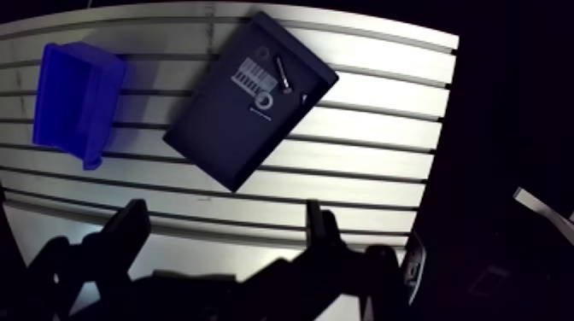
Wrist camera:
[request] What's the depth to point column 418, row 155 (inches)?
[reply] 17.8 inches.
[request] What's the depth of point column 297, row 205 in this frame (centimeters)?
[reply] 48.9 centimeters.
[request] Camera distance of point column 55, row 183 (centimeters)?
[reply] 48.2 centimeters.
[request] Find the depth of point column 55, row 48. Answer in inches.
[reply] 12.5 inches.
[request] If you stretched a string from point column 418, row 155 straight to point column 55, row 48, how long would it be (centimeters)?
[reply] 52.2 centimeters.
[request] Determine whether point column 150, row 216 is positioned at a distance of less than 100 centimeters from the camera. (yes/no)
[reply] Yes.
